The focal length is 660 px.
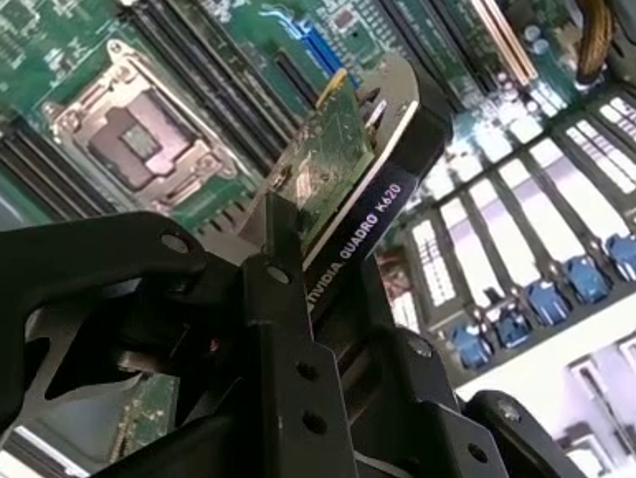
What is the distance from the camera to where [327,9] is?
35.3 centimetres

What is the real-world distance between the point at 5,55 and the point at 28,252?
31.9 centimetres

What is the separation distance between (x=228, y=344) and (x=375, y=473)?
0.03m

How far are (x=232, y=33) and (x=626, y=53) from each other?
205 mm

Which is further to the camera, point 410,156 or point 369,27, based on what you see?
point 369,27

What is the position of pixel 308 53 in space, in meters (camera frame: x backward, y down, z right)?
(-0.364, -0.102, -0.006)

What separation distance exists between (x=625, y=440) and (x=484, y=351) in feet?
0.98

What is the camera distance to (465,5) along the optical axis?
0.35m

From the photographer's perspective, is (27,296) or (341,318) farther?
(341,318)

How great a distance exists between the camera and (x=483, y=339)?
31.1 centimetres

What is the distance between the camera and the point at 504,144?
1.288 ft

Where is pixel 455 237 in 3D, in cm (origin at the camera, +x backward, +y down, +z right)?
(-37.1, -0.1, 7.7)

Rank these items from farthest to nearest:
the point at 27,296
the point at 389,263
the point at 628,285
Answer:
the point at 389,263
the point at 628,285
the point at 27,296

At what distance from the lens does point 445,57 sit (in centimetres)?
36.6

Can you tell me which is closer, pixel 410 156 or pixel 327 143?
pixel 410 156

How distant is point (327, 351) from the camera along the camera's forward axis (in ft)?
0.32

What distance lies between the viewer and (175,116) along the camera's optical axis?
0.38 meters

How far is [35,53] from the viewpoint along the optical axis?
1.178 feet

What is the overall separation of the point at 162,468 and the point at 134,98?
0.33 m

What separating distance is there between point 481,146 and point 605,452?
303mm

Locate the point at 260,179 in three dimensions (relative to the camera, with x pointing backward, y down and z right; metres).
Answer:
(-0.400, -0.036, -0.035)

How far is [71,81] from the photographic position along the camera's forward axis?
367 millimetres

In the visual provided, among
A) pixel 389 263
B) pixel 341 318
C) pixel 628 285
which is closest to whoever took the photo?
pixel 341 318
